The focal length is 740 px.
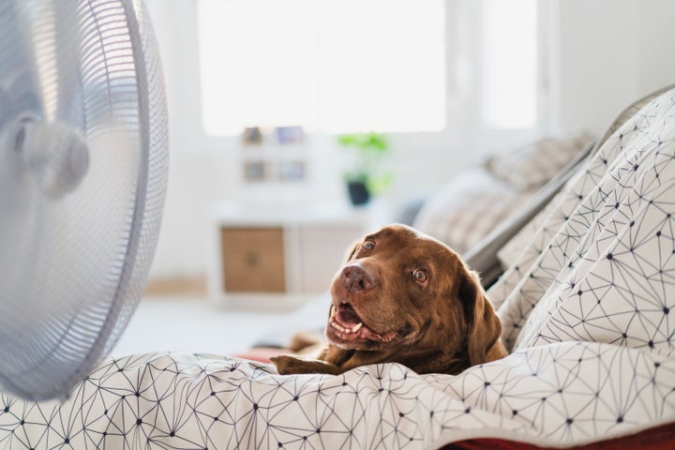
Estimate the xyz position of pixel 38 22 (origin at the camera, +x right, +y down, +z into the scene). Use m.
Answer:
(-0.28, -0.19, 0.70)

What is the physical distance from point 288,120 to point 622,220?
4.02 meters

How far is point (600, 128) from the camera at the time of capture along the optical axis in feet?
9.62

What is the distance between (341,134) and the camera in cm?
475

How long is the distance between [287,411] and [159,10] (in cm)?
421

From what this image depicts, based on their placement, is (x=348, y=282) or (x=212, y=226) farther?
(x=212, y=226)

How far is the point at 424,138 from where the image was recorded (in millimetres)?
4613

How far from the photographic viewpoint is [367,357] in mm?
1209

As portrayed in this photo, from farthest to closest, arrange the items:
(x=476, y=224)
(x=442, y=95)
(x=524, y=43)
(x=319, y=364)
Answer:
(x=442, y=95), (x=524, y=43), (x=476, y=224), (x=319, y=364)

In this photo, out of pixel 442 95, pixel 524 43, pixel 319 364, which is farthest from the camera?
pixel 442 95

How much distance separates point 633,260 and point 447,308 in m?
0.41

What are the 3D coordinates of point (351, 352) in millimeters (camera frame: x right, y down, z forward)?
(23, 219, 1272)

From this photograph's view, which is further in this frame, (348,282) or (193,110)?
(193,110)

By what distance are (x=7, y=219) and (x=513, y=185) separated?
7.32 feet

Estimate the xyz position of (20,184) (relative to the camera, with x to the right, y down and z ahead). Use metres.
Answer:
(-0.31, -0.04, 0.71)

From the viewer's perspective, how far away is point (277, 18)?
15.4 feet

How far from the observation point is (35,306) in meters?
0.71

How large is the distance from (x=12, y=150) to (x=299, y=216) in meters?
3.56

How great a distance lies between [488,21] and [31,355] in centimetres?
389

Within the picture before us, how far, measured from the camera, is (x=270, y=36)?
4734mm

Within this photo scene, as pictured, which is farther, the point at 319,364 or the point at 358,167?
the point at 358,167

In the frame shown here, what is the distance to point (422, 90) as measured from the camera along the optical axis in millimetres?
4590

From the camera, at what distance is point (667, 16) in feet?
5.92
